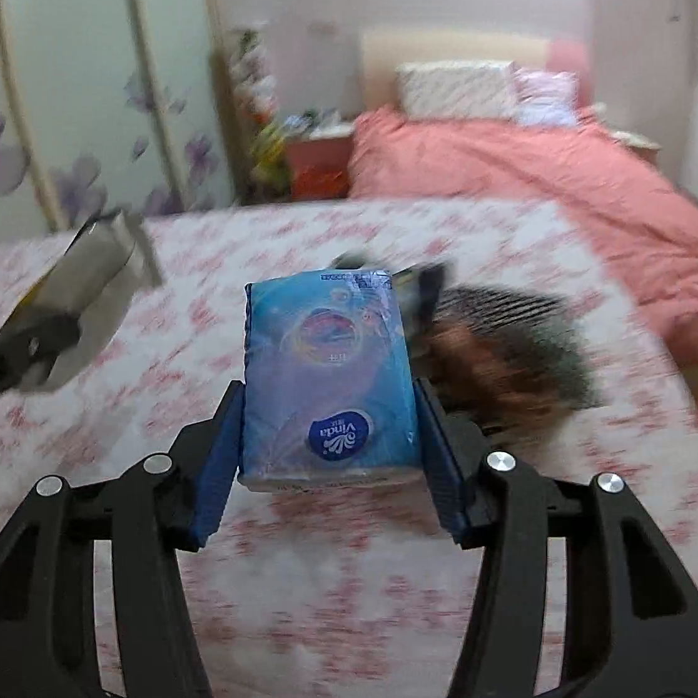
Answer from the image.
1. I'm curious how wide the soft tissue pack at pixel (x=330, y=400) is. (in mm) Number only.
48
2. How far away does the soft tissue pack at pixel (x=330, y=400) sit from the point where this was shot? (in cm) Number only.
10.6
